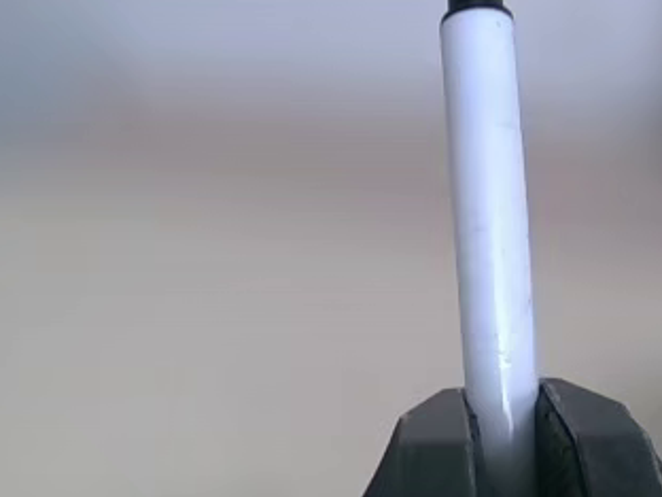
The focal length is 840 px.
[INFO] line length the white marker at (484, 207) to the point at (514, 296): 0.01 metres.
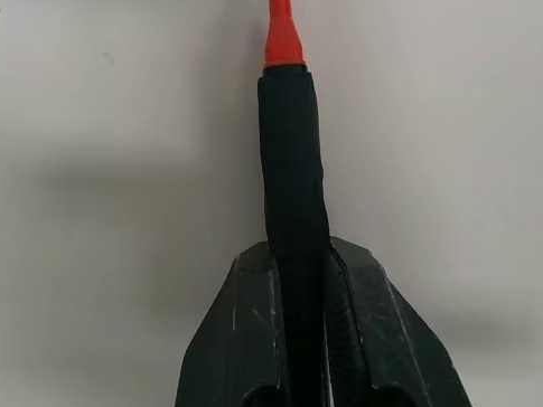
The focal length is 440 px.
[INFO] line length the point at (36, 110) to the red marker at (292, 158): 0.06 metres.
